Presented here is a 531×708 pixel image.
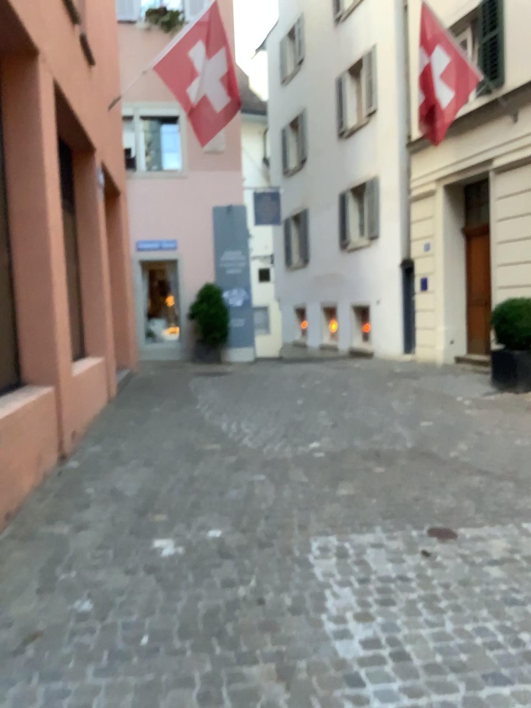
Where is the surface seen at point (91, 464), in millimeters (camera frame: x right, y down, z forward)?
(-1337, 915, 4578)

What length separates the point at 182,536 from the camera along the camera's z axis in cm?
329

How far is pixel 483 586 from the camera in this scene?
2.84 m

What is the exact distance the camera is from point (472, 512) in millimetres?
3861

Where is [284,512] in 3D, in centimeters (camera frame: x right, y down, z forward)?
(13, 104, 372)

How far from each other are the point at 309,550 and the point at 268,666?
3.44ft

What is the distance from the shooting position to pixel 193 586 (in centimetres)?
272

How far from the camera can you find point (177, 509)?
3.70 m

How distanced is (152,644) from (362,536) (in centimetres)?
151

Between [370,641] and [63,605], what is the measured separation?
1290mm

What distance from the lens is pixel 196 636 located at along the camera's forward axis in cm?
231

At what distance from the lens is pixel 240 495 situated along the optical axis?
3.99 meters

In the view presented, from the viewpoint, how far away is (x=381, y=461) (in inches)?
193

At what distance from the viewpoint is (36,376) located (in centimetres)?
447

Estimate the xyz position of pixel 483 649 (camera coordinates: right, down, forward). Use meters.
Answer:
(0.86, 1.18, 2.31)
